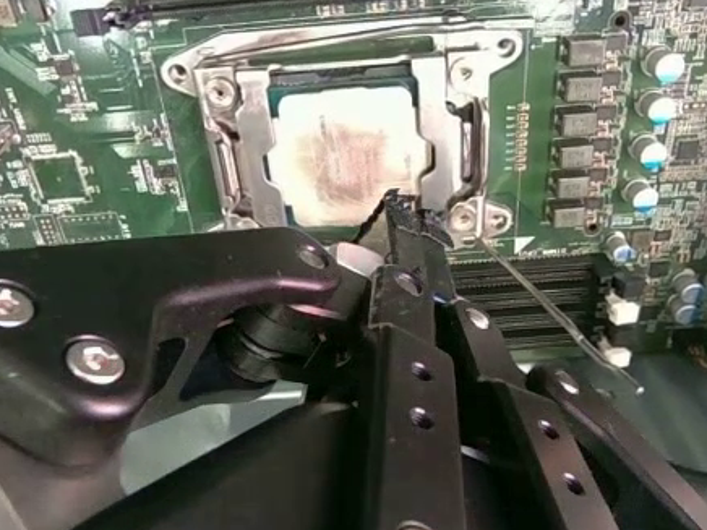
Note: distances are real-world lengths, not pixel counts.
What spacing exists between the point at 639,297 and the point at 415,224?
9.6cm

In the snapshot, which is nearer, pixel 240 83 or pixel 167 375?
pixel 167 375

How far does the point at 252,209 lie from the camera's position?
0.666 feet

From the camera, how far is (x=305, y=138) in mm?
189

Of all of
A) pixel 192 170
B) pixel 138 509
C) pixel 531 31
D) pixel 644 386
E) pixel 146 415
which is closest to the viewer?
pixel 138 509

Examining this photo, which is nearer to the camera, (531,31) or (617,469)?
(617,469)

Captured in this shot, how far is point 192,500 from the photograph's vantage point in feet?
0.21

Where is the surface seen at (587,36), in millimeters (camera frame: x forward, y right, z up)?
(178, 65, 63)

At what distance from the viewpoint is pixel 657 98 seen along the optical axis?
183mm

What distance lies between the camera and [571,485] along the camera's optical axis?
8.4 cm

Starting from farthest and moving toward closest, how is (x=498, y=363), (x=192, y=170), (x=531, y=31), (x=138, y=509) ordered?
(x=192, y=170), (x=531, y=31), (x=498, y=363), (x=138, y=509)

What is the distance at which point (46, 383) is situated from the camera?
6.4cm

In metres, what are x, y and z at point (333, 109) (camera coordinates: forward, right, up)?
(0.184, -0.006, 0.044)

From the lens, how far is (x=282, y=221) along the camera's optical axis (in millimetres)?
204

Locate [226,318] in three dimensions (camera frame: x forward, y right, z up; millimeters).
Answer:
(106, -21, -9)

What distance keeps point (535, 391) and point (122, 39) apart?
146 mm

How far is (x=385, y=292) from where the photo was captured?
0.379 ft

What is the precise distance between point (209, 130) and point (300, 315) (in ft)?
0.33

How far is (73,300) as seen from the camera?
0.07 m

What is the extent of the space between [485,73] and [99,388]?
14.9cm

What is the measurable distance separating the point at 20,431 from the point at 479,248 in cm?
17.2

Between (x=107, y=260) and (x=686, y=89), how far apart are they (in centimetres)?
17.5

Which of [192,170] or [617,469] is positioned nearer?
[617,469]
